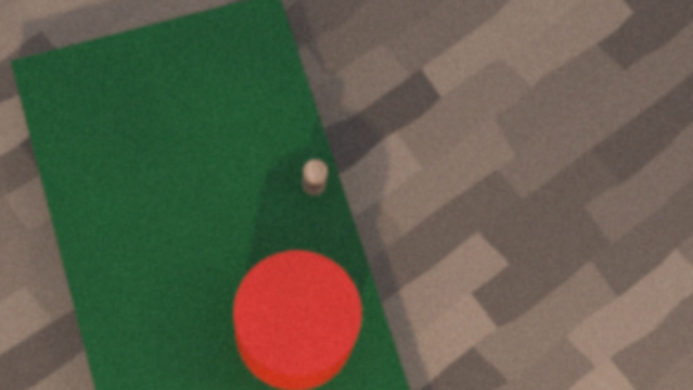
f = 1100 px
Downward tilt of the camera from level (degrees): 70
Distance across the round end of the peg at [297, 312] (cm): 4.2
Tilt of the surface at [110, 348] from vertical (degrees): 90
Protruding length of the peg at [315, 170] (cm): 1.5
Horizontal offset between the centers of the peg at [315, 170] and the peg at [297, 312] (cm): 5.6
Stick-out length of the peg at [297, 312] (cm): 3.1
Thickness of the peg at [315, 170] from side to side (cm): 0.8
